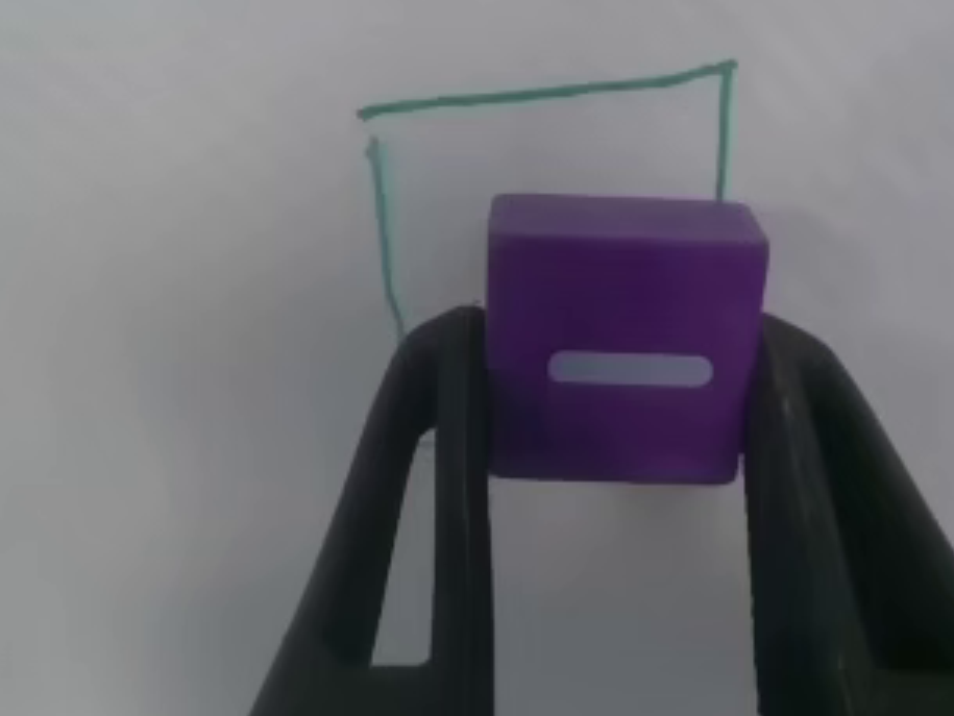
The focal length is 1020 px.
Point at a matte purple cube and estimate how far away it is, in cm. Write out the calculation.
Location: (624, 273)
Edges: (485, 334), (754, 344)
Span in pixels = sqrt((754 - 485)^2 + (344 - 334)^2) = 269 px
Real span: about 2.9 cm
Depth = focal length * real span / span in pixels = 1020 * 2.9 / 269 = 11.0 cm
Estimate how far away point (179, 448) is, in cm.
14.8
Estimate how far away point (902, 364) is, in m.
0.144
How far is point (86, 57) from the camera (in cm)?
12.3
